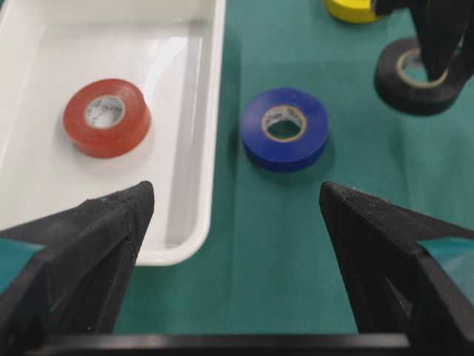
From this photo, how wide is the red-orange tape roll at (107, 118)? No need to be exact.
7 centimetres
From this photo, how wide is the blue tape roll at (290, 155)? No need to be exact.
7 centimetres
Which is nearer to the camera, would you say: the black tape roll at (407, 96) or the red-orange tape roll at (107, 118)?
the black tape roll
